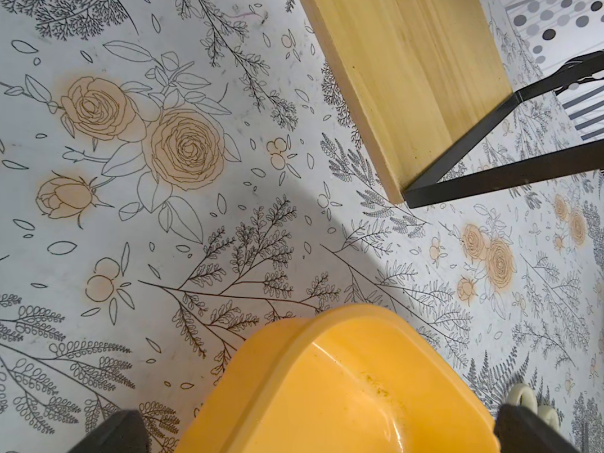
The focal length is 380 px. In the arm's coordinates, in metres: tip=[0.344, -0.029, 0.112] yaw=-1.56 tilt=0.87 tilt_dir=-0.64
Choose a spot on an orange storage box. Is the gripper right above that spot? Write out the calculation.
Orange storage box: at (338, 442)
Where the gripper would land: (184, 360)
Error right in the image ≈ 0.086 m
Error up in the image ≈ -0.049 m
Image right, in the arm's axes = (cos(yaw), sin(yaw)) = (cos(-1.56), sin(-1.56)) = (0.011, -1.000)
Image up, in the arm's axes = (-sin(yaw), cos(yaw)) = (1.000, 0.011)
Move = error right × image right + error up × image up = 0.086 × (0.011, -1.000) + (-0.049) × (1.000, 0.011) = (-0.048, -0.087) m
Target = tip + move = (0.344, -0.029) + (-0.048, -0.087) = (0.296, -0.116) m
Length of the move = √((-0.048)² + (-0.087)²) = 0.099 m
Lined up (within 0.02 m)? 0.099 ≥ 0.02, so no
